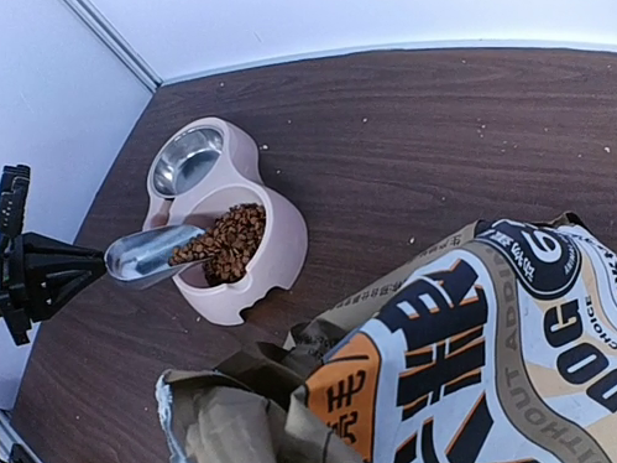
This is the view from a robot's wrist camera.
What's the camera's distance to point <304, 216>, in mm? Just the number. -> 464
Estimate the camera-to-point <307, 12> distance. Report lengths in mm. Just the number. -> 568
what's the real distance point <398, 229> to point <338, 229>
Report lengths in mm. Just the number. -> 65
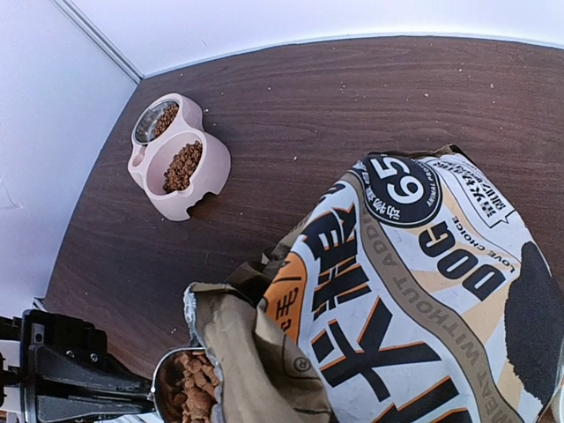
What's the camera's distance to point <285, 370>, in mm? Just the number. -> 73
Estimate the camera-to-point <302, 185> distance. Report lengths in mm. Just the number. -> 410
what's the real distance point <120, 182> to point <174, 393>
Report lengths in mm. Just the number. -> 577
